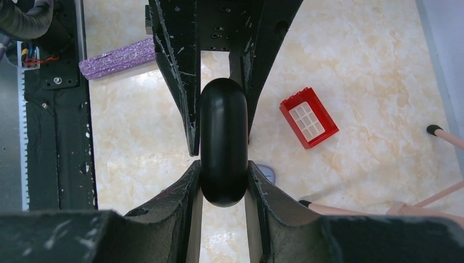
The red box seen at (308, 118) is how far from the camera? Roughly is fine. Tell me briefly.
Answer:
Around 18 inches.
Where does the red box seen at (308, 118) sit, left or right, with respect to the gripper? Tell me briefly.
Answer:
Right, judging by the image.
